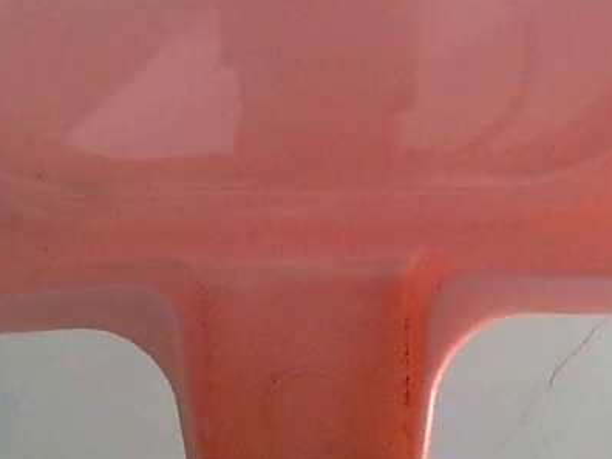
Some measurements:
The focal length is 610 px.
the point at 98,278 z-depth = 6cm
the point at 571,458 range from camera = 25cm
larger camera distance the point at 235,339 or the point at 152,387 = the point at 152,387
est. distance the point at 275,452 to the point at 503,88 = 6cm
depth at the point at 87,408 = 21cm
